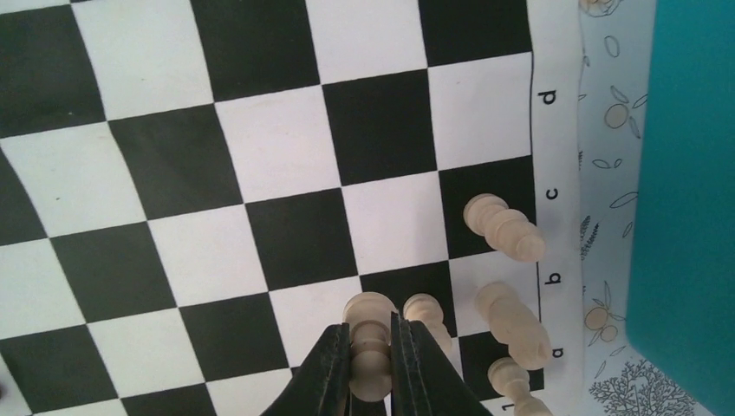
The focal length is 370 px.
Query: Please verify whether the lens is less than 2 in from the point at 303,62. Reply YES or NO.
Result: NO
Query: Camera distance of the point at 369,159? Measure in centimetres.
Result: It's roughly 13.8 cm from the lens.
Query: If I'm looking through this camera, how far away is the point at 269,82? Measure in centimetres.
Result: 12.8 cm or so.
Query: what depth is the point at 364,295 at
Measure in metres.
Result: It's roughly 0.107 m from the lens.
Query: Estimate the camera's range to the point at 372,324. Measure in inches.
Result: The camera is 3.7 in from the point at 372,324.
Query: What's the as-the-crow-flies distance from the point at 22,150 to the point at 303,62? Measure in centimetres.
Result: Just about 10.3 cm.
